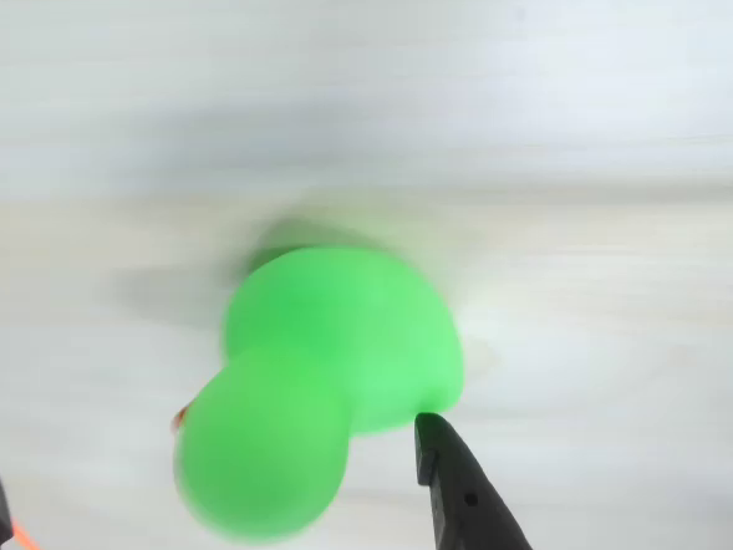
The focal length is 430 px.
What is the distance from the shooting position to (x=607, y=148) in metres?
0.129

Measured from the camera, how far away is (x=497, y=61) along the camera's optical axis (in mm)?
125

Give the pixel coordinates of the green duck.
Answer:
[325, 373]

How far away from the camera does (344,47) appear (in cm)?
12.7

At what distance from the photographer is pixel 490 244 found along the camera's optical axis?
0.461 ft

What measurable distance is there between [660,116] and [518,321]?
0.069 metres

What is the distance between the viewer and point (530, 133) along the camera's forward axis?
5.12 inches

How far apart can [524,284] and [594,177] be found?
0.036 m

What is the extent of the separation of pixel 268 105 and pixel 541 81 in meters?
0.079

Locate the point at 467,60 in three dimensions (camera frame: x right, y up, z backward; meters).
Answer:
(0.028, 0.059, -0.125)

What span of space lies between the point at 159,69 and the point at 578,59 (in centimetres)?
12.1

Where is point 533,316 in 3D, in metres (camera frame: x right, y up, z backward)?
(0.055, -0.014, -0.146)

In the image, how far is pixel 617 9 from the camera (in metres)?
0.118

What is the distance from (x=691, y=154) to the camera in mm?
126

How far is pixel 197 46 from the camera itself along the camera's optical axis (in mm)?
131
